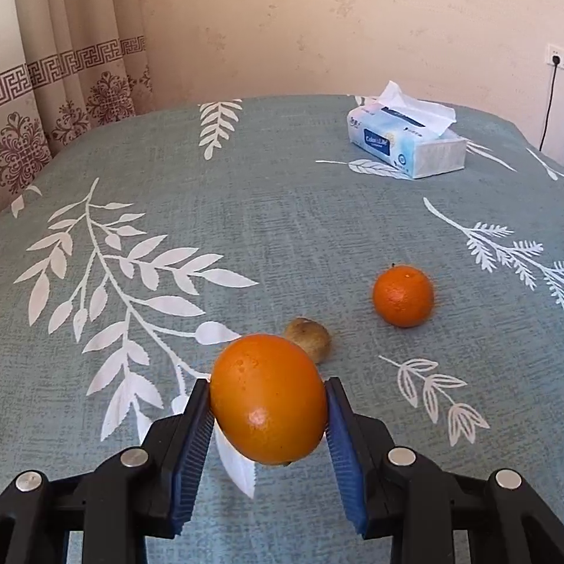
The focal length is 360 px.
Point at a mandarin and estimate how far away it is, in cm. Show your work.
Location: (403, 295)
Opposite edges: (403, 264), (403, 328)
Span in pixels = 328 - 264 = 64 px
Real span ≈ 4.0 cm
Distance = focal length × real span / span in pixels = 360 × 4.0 / 64 = 22.5 cm
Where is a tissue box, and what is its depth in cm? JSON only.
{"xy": [410, 145], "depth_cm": 33.4}
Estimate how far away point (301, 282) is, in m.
0.26
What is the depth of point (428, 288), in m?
0.21
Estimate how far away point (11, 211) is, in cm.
35.6
